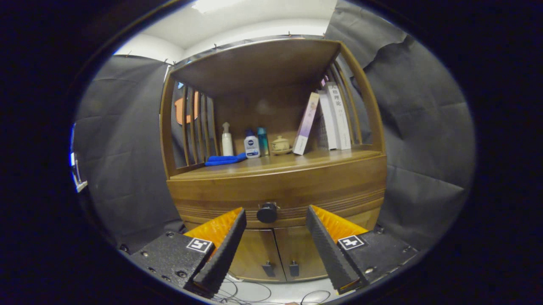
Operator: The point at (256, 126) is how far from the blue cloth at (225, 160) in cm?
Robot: 23.6 cm
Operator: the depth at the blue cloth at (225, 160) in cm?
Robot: 47.0 cm
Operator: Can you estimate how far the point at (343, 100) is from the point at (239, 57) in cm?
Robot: 36.8 cm
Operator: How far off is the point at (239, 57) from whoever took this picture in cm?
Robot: 30.1 cm
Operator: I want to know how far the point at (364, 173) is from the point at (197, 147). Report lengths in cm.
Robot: 53.3 cm
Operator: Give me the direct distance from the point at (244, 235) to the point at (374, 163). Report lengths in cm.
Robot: 34.5 cm
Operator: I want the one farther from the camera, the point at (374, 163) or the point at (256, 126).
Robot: The point at (256, 126)
